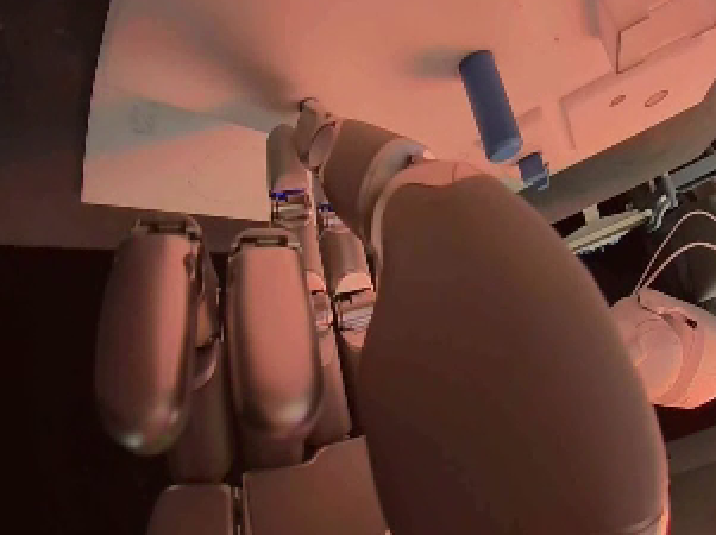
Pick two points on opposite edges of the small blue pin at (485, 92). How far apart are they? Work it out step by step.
Physical size ≈ 4.1 cm
Endpoints: (472, 54), (508, 160)
Size in the image = √((508 - 472)² + (160 - 54)²) = 112 px
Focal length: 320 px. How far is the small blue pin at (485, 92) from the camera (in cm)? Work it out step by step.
Distance from the camera = focal length × physical size / size in the image = 320 × 4.1 / 112 = 11.7 cm
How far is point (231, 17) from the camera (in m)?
0.086
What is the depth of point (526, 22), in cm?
12.6
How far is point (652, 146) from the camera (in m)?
0.361
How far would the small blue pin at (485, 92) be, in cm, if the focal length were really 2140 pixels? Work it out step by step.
Distance from the camera = focal length × physical size / size in the image = 2140 × 4.1 / 112 = 78.3 cm
